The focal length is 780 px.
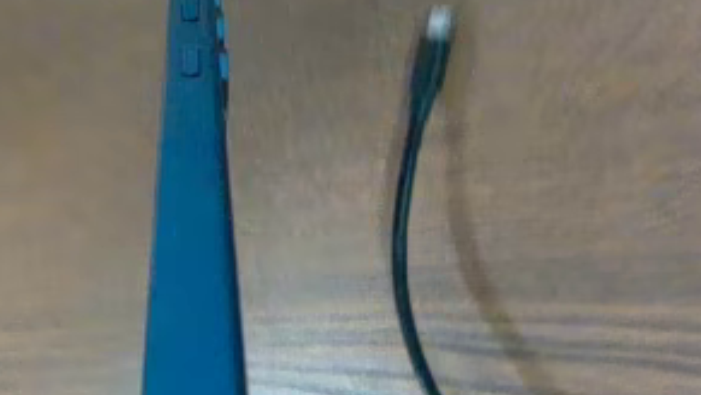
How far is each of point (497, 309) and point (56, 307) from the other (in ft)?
0.73

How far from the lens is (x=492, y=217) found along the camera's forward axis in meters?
0.24

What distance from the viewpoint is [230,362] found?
7.7cm

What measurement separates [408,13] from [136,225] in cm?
15.1

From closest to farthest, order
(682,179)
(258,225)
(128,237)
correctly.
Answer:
(682,179) → (258,225) → (128,237)

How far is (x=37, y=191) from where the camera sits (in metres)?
0.36

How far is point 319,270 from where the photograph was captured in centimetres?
27.8

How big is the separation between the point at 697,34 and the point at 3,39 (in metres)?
0.30

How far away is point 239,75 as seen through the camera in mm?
288

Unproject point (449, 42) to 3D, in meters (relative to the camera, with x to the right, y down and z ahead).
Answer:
(0.028, -0.046, 0.241)

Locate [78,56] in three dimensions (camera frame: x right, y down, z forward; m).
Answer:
(-0.123, -0.064, 0.339)

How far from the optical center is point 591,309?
22.9cm

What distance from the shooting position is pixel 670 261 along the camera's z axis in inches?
8.55

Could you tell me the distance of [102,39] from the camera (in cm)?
32.8

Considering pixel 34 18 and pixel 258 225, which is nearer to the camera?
pixel 258 225

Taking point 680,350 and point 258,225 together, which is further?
point 258,225

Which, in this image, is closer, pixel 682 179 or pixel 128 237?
pixel 682 179

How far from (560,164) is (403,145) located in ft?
0.16

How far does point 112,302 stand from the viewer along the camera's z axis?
341 mm

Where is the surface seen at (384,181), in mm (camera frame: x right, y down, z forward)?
(10, -5, 259)

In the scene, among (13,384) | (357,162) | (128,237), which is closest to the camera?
(357,162)

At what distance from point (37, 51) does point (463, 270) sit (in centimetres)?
23.0

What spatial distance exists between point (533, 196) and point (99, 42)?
0.20m
